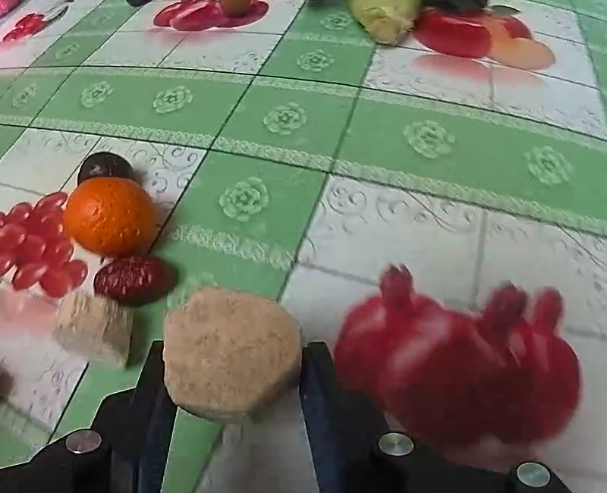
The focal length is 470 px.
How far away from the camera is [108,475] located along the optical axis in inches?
2.69

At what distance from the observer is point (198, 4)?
30.6cm

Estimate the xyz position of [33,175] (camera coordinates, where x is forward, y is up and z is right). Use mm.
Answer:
(218, 38, -143)

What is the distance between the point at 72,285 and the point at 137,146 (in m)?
0.08

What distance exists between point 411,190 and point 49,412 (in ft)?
0.54

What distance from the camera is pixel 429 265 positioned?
167mm

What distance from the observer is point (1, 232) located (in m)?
0.20

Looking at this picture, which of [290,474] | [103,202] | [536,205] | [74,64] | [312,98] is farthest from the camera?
[74,64]

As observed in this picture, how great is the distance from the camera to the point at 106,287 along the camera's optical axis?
0.523 ft

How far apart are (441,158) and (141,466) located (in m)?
0.17

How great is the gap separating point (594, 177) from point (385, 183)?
100mm

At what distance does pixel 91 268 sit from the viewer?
7.06 inches

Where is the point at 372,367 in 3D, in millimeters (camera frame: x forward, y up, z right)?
(148, -39, 23)

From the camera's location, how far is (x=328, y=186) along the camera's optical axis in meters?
0.19

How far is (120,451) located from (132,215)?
0.342 ft

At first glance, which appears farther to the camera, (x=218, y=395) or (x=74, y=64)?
(x=74, y=64)

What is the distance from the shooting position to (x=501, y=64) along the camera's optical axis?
0.23 metres

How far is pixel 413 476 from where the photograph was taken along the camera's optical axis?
0.07 metres

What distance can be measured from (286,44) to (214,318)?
0.674 feet

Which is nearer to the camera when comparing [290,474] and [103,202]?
[290,474]

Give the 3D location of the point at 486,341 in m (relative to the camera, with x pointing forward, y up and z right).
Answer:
(0.148, -0.032, 0.063)

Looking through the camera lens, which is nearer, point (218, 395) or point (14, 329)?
point (218, 395)

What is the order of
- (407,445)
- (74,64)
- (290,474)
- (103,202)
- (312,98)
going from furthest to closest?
(74,64), (312,98), (103,202), (290,474), (407,445)
